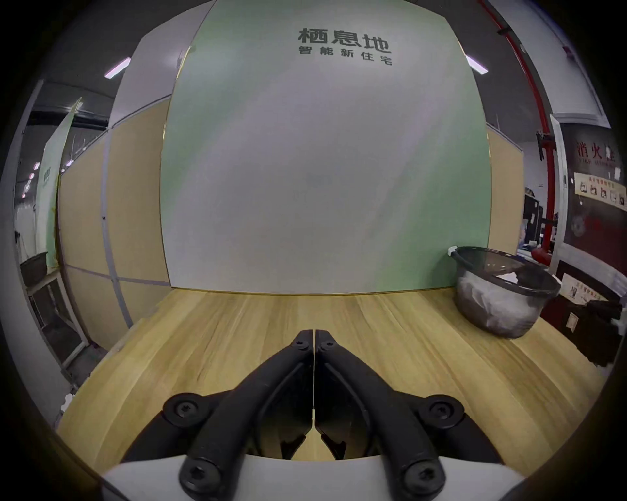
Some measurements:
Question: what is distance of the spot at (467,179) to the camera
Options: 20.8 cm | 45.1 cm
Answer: 45.1 cm

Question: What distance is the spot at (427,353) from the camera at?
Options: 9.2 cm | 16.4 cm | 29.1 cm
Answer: 29.1 cm

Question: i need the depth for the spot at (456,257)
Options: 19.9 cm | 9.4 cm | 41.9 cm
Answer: 41.9 cm

